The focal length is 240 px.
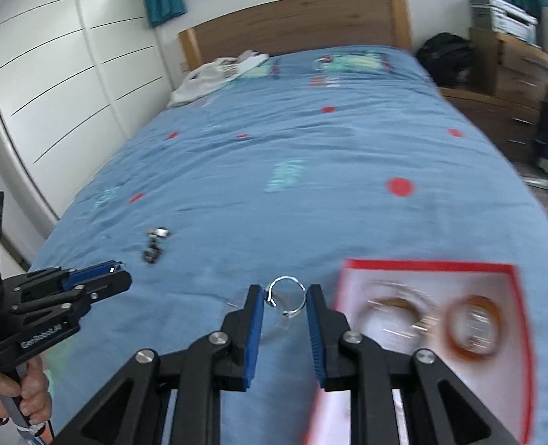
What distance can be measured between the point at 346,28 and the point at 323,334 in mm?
1660

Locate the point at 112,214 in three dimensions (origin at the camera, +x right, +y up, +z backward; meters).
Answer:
(-0.385, 0.020, -0.489)

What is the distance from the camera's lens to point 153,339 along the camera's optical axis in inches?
9.96

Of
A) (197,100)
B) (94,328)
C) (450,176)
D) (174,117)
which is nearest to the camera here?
(94,328)

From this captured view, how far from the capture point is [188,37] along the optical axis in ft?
4.321

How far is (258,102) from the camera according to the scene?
808mm

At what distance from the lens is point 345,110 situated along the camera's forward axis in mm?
603

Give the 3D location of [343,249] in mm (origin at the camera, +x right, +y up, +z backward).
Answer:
(85, -33, -290)

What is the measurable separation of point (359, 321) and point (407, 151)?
35.6 cm

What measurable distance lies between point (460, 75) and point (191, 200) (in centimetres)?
156.9

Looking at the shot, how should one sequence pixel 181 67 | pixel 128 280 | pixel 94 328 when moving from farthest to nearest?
pixel 181 67 > pixel 94 328 > pixel 128 280

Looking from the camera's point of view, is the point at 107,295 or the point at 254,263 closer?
the point at 107,295

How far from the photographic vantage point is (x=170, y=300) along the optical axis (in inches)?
11.40

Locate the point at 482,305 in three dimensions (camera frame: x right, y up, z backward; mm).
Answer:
(223, -88, -178)

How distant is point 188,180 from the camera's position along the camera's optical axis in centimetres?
50.1

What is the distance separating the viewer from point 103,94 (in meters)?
1.075

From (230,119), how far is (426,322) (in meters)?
0.754

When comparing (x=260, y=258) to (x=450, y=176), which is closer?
(x=260, y=258)

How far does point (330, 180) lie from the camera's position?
0.395m

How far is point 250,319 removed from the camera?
9.1 cm

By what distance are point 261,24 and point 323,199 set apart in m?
1.523

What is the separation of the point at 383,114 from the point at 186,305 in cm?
61.6

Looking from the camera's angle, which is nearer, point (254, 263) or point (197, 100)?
point (254, 263)
